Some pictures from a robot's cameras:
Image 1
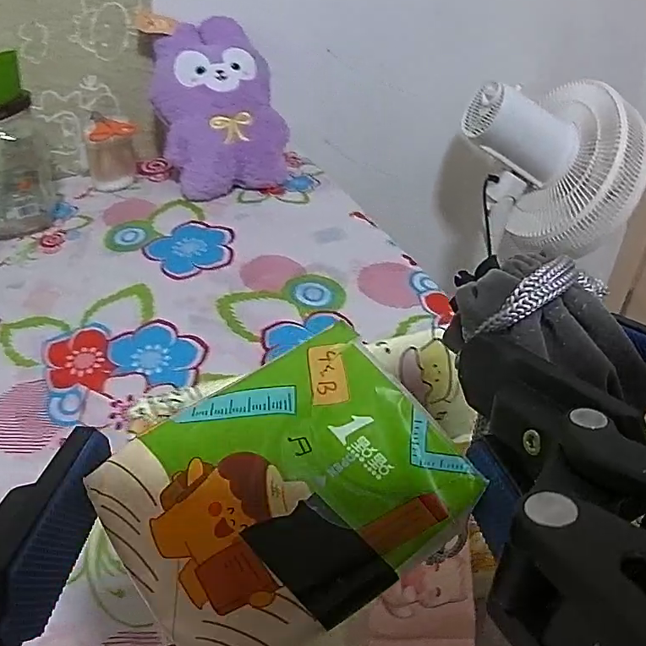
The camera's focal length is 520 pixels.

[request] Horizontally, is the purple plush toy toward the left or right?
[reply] left
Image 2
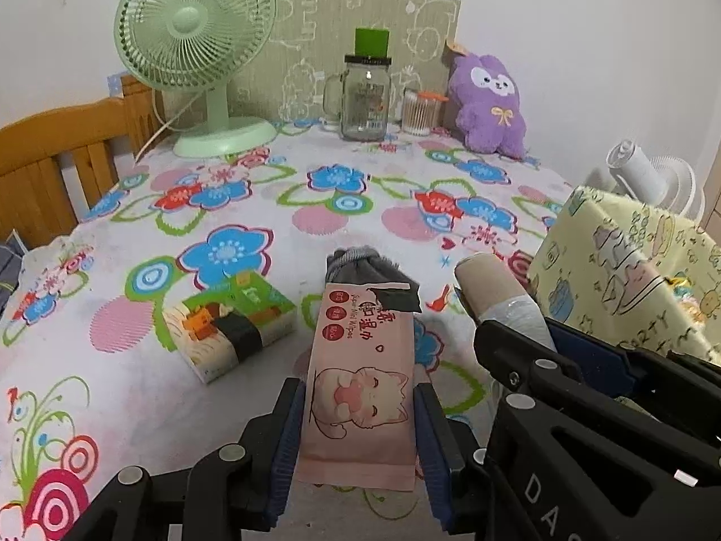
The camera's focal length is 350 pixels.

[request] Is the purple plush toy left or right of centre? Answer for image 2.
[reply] right
